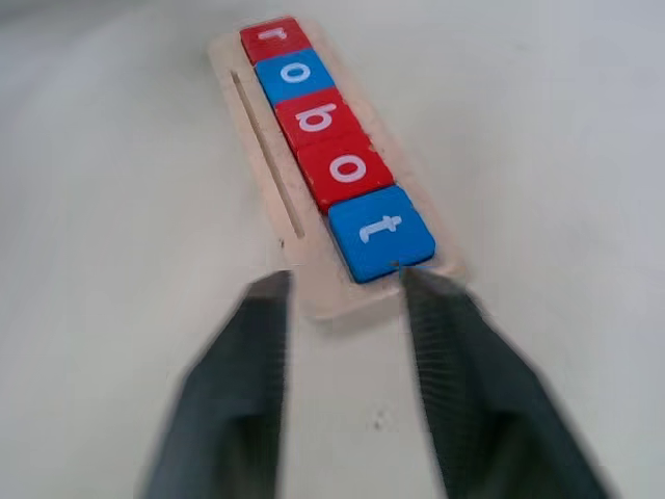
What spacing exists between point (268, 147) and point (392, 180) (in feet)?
0.19

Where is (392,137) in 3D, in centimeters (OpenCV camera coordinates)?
(3.1, -5.4, 19.8)

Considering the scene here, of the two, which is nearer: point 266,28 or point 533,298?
point 533,298

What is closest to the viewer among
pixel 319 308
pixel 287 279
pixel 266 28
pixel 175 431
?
pixel 175 431

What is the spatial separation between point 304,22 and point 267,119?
0.314 ft

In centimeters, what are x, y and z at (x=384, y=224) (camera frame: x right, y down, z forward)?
(2.1, -0.9, 15.0)

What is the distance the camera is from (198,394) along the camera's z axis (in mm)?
64

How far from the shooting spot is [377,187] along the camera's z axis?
0.16 meters

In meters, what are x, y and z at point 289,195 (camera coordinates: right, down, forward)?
(-0.015, -0.022, 0.168)

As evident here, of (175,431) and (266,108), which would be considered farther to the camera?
(266,108)

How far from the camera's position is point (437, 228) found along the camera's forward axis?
0.542ft

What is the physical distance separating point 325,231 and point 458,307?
8.9cm

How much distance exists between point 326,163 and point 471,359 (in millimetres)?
117

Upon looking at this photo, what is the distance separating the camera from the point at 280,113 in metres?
0.18

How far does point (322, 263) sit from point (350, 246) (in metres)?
0.01

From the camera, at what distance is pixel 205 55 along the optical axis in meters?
0.24

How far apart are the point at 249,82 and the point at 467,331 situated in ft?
0.58

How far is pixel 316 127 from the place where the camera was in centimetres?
17.8

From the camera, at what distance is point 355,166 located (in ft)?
0.54

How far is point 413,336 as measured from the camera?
0.303ft

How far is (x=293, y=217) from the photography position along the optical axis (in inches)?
6.44

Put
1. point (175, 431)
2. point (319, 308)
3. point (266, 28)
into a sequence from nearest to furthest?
point (175, 431), point (319, 308), point (266, 28)

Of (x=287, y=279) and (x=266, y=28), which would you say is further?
(x=266, y=28)
